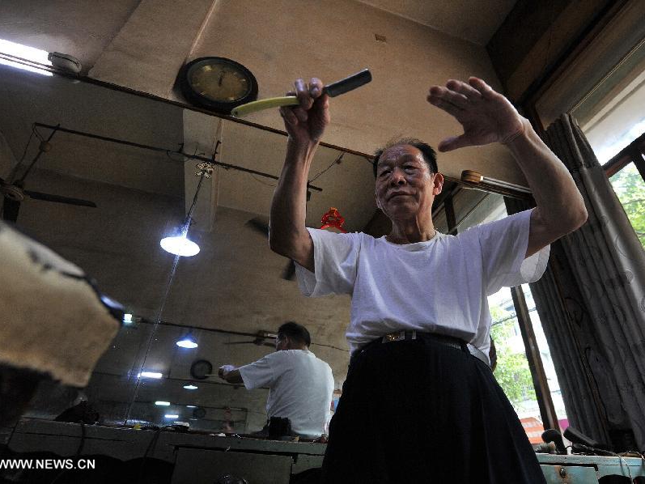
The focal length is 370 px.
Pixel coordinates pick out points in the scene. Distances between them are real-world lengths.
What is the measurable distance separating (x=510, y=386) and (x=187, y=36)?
115 inches

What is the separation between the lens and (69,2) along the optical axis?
6.92 ft

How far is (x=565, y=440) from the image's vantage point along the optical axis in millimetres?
2382

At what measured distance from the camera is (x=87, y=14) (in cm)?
211

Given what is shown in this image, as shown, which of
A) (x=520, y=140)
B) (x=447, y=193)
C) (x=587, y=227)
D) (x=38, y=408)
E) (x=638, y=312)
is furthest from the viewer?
(x=447, y=193)

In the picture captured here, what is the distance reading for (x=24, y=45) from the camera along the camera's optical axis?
76.5 inches

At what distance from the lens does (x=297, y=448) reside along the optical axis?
1299 mm

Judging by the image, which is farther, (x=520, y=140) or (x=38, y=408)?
(x=520, y=140)

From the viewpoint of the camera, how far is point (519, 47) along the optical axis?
3045 mm

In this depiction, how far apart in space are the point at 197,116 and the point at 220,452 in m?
1.70

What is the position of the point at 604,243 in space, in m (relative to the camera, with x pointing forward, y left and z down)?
(2.08, -1.61, 0.01)

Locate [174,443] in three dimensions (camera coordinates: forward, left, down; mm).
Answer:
(1248, 484, 663)

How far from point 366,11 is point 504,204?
195 centimetres

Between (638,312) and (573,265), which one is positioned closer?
(638,312)

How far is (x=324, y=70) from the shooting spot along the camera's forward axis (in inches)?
102

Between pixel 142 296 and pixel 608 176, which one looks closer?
pixel 142 296

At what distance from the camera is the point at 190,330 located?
2152mm

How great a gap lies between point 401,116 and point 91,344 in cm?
272

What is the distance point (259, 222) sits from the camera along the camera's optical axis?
8.03 feet

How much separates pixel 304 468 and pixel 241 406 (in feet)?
2.82

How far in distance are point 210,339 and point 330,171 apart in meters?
1.28

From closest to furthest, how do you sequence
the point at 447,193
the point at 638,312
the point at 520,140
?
the point at 520,140, the point at 638,312, the point at 447,193

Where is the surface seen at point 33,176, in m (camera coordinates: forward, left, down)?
(1.92, 1.44, -0.33)
